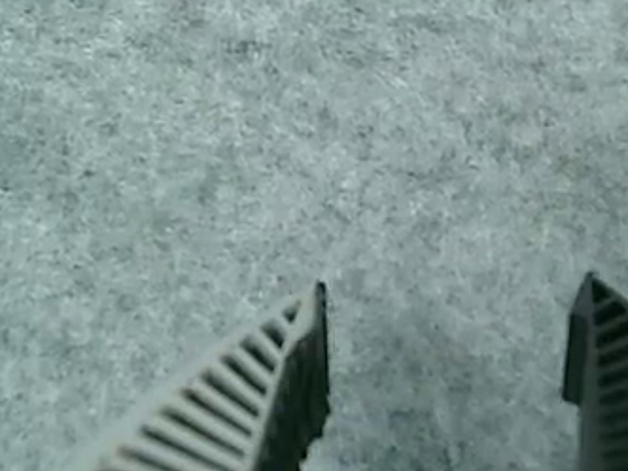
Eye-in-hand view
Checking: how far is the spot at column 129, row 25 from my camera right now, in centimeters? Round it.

19 cm.

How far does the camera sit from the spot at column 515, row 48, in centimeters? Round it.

19 cm.

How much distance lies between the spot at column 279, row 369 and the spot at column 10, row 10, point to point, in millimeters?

118 mm.

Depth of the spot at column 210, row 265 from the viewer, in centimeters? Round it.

17 cm.

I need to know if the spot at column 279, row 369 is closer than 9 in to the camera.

Yes.

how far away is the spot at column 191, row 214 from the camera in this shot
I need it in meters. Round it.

0.18 m.

